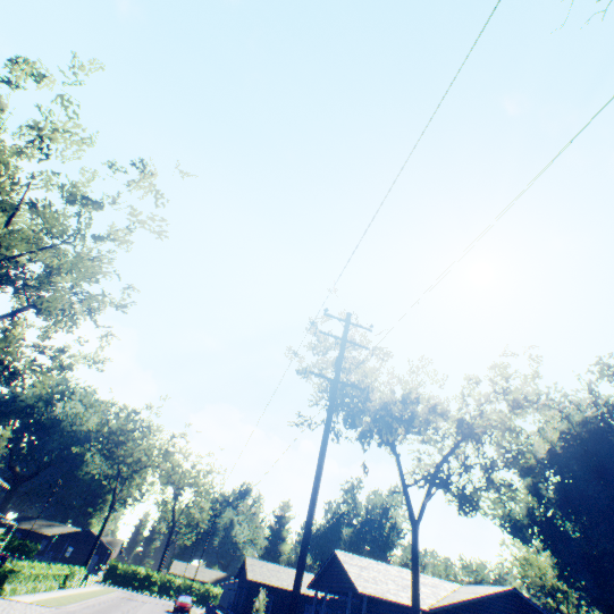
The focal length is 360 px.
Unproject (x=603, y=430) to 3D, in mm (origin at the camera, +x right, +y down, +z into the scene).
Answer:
(27690, 11408, 32781)

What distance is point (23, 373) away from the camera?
848 inches

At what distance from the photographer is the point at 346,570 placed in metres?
24.5

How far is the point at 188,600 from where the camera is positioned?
152 ft

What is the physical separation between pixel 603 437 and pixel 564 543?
1009 cm

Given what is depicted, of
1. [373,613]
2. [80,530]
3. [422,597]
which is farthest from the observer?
[80,530]

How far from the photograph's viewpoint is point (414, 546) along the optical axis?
18.5m

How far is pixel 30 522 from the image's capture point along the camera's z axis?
7929 centimetres

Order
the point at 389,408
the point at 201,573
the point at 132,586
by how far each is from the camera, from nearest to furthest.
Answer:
the point at 389,408
the point at 132,586
the point at 201,573

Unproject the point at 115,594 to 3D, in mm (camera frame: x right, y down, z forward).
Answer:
(-24182, 36514, 50740)

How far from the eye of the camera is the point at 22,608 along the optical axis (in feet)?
77.9

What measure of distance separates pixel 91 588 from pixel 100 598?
10033 mm

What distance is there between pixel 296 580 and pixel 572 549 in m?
34.3

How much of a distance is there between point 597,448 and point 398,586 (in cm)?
2369

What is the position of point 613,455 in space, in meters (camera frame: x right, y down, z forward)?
(29.17, 13.98, 33.48)

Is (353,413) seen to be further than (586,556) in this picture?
No

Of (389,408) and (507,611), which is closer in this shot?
(389,408)

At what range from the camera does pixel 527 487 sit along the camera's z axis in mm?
35084

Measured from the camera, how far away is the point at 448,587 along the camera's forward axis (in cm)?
2714

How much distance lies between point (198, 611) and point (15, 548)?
35.3m

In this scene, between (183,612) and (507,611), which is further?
(183,612)

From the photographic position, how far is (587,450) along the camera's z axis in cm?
3431

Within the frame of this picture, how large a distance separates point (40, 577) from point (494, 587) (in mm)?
34378
